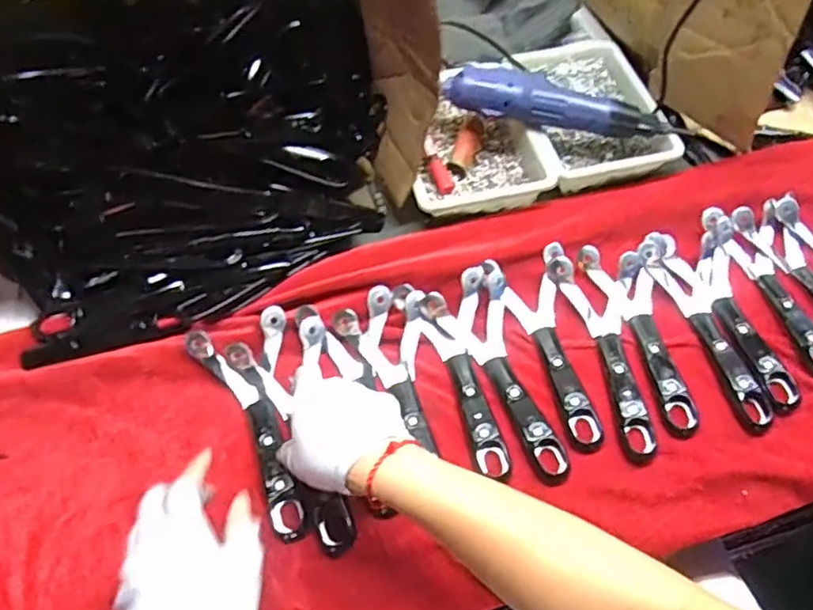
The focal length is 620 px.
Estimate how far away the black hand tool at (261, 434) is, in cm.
53.2
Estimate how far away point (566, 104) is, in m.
0.64
